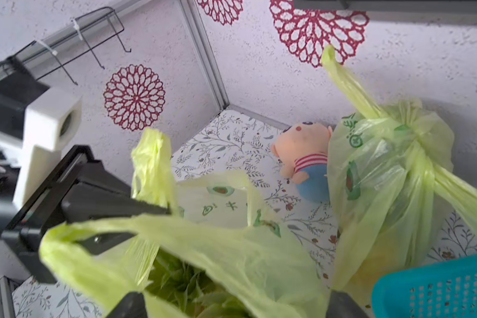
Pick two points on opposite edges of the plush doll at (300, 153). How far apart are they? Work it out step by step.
Physical span ≈ 14.0 cm
Endpoints: (299, 192), (302, 122)
Span in pixels = √((302 - 299)² + (192 - 122)²) = 70 px
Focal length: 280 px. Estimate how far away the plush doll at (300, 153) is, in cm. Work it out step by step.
Depth = focal length · physical span / span in pixels = 280 · 14.0 / 70 = 56.0 cm
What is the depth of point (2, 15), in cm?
53.0
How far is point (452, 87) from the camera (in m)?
0.425
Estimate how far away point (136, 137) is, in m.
0.799
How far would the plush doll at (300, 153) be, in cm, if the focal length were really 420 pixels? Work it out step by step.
Depth = focal length · physical span / span in pixels = 420 · 14.0 / 70 = 84.0 cm
